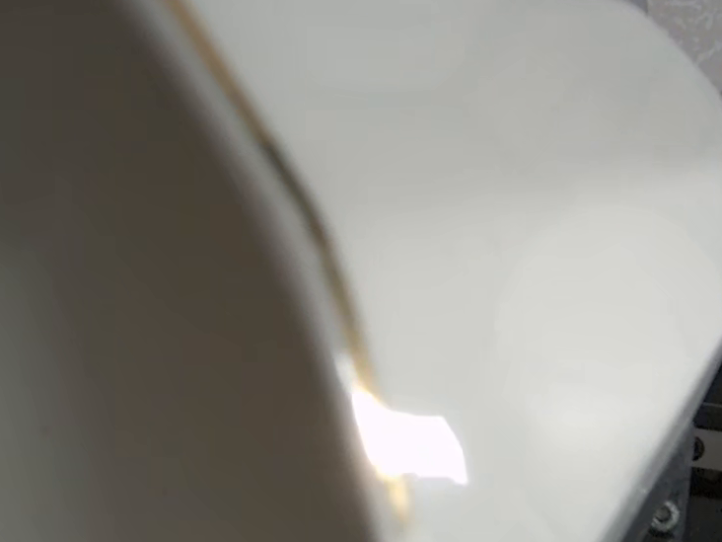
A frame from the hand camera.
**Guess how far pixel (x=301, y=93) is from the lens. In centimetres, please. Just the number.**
4.1

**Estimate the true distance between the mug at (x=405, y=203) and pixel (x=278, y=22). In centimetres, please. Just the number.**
1.2

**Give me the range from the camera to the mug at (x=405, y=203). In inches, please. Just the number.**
1.7

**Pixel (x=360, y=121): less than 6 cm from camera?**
yes

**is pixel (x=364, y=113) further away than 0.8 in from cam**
yes

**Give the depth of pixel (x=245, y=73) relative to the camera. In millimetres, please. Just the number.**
39

